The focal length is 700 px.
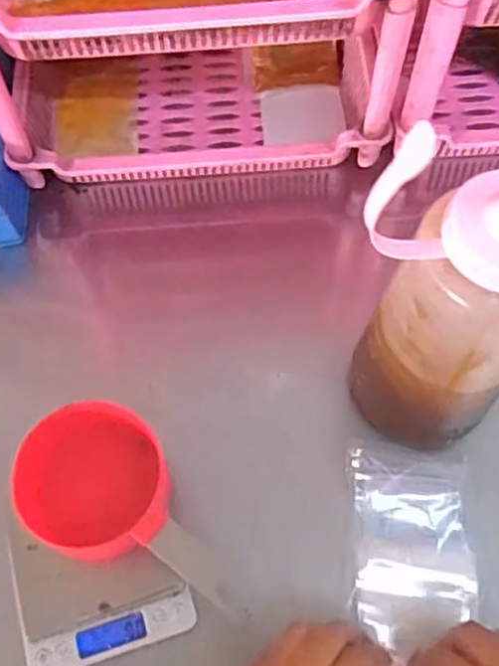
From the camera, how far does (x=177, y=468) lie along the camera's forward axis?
47.7cm

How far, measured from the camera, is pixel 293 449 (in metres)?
0.491

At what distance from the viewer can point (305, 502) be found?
47.6 centimetres

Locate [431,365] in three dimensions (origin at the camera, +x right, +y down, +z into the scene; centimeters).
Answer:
(9.9, 1.7, 38.1)

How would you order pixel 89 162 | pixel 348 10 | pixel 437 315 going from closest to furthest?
pixel 437 315, pixel 348 10, pixel 89 162

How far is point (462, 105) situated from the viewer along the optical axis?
632mm

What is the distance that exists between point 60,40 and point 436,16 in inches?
9.68

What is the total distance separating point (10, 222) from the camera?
552 mm

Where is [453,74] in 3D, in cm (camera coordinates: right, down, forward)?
(19.1, -24.2, 64.9)

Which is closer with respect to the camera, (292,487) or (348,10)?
(348,10)

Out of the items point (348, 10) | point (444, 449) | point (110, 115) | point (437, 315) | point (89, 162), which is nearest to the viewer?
point (437, 315)

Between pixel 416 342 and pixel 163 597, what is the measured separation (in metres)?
0.223

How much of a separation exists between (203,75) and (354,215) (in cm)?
19.1

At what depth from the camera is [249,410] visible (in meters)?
0.503

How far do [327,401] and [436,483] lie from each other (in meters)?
0.092

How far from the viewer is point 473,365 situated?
366 millimetres

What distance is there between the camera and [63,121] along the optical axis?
61.2 cm

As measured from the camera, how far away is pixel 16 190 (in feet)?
1.816

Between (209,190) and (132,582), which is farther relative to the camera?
(209,190)

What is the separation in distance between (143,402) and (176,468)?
5.5 centimetres

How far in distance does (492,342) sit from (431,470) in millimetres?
154

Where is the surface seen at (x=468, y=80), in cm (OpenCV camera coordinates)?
(20.3, -23.4, 64.4)

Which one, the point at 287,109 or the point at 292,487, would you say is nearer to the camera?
the point at 292,487
